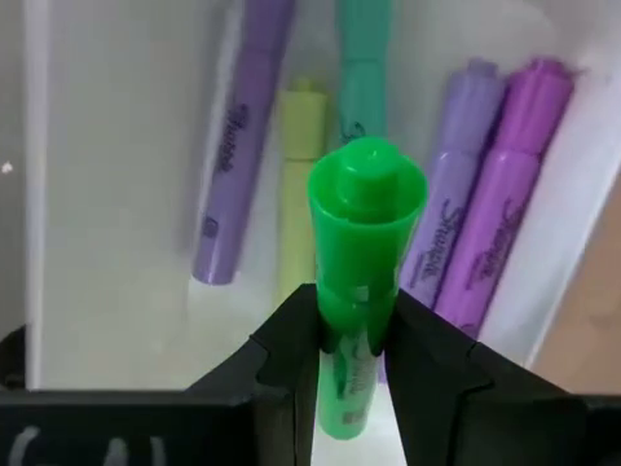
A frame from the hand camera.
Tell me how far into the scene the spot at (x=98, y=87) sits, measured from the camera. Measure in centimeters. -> 11.3
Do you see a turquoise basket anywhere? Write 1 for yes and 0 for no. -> 0
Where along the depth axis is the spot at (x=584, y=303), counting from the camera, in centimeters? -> 15.4
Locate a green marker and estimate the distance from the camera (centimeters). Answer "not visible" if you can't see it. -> (x=357, y=246), 6.7cm
